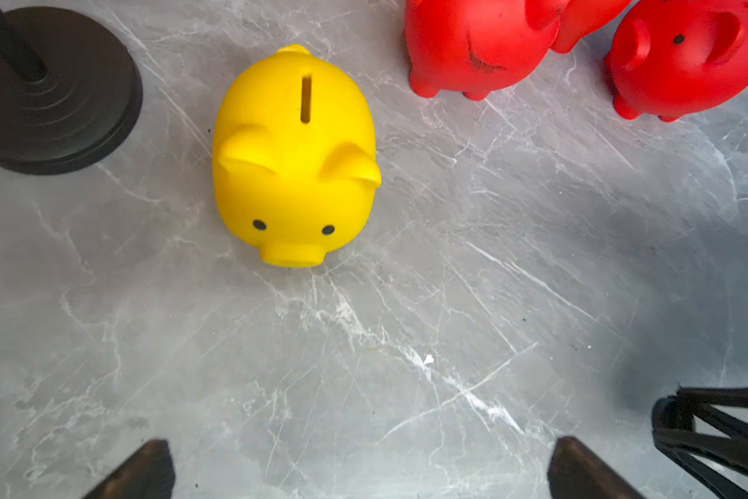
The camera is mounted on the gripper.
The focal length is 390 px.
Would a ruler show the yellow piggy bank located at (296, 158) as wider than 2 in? Yes
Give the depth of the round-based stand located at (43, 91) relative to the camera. 10.0 in
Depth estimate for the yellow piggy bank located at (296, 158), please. 7.7 in
